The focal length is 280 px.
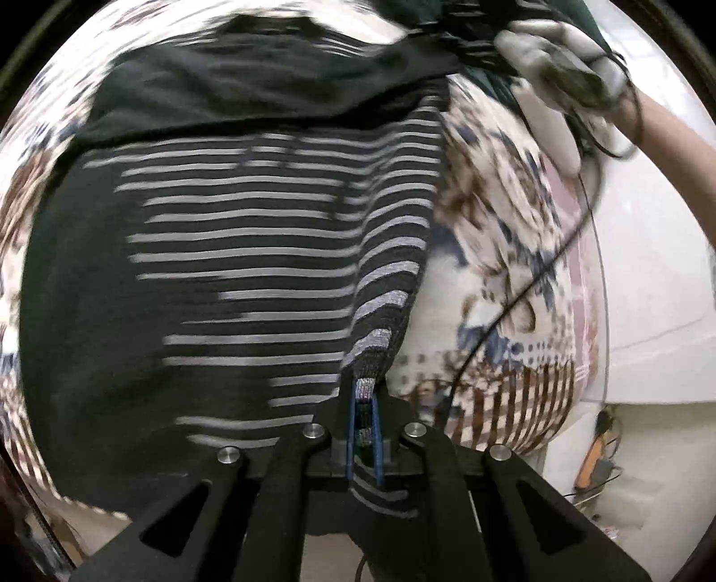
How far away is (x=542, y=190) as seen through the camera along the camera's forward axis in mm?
348

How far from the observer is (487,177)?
292mm

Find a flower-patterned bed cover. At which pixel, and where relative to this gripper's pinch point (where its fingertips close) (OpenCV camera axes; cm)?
[500,268], offset (15.7, -7.5, 15.1)

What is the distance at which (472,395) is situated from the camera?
0.822 feet

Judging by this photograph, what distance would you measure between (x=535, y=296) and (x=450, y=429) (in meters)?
0.20

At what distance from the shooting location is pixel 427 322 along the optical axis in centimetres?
23.9

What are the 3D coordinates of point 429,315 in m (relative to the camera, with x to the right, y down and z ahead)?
(0.061, 0.010, 0.241)

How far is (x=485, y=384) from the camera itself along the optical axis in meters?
0.26

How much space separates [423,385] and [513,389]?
133 millimetres

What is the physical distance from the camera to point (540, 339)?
30.3cm

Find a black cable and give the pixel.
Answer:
[537,278]

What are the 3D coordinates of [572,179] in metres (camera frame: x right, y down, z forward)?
(0.446, -0.264, 0.409)

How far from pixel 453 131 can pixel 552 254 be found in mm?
228

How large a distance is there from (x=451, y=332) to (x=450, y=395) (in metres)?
0.06

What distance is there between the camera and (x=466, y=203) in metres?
0.27

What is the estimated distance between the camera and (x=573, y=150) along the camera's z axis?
35.6cm
